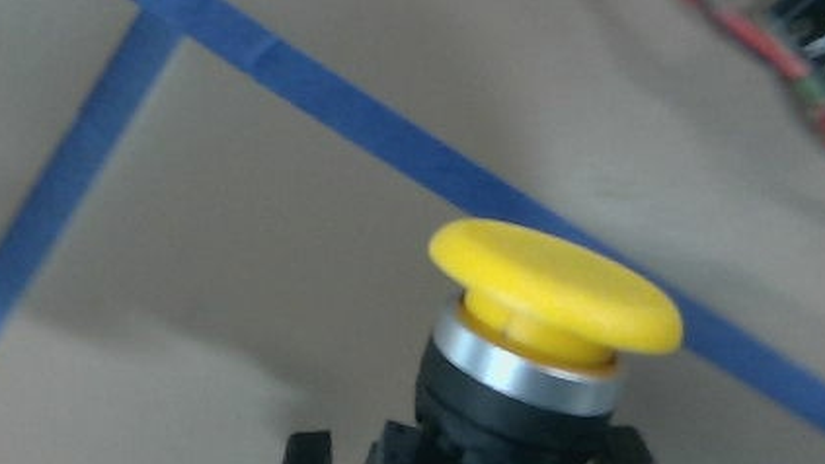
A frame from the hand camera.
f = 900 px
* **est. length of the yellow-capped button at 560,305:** 1.5 in.
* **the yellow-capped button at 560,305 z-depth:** 5.1 in.
